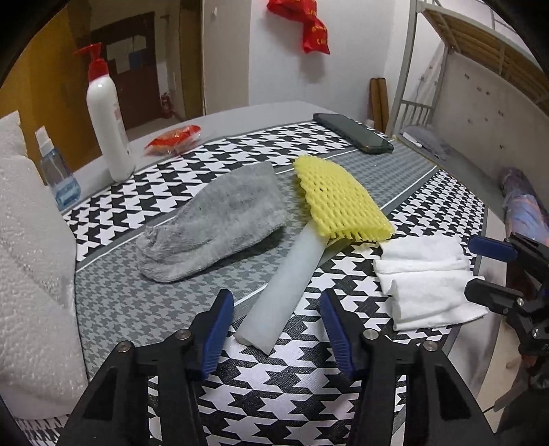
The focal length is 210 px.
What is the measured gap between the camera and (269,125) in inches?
13.31

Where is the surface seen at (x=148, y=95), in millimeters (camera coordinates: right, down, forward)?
(-2068, -2324, 2356)

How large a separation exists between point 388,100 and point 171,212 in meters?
2.465

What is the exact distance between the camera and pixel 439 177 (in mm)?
275

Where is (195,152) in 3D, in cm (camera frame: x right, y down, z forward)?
(-11.2, -12.0, 26.1)

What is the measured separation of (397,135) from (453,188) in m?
1.186

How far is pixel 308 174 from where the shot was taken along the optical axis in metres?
0.180

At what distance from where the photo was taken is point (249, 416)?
0.276 ft

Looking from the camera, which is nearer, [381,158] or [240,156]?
[240,156]

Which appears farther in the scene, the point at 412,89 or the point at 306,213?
the point at 412,89

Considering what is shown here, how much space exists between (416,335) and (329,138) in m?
0.308

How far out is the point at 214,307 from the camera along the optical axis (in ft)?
0.327

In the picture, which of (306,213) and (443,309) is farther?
(306,213)

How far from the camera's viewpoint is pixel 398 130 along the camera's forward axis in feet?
3.829

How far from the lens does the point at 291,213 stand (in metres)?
0.187

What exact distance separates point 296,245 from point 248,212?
45 millimetres

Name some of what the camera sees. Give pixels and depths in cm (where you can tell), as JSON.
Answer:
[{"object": "white pump bottle", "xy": [108, 120]}, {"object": "small blue spray bottle", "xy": [58, 172]}, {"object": "white foam strip", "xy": [287, 288], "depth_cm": 12.7}, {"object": "yellow foam net sleeve", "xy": [338, 201]}, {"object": "grey sock", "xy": [214, 225], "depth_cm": 15.9}, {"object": "dark phone", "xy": [355, 132], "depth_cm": 31.5}]

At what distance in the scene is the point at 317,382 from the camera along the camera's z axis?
0.099 metres
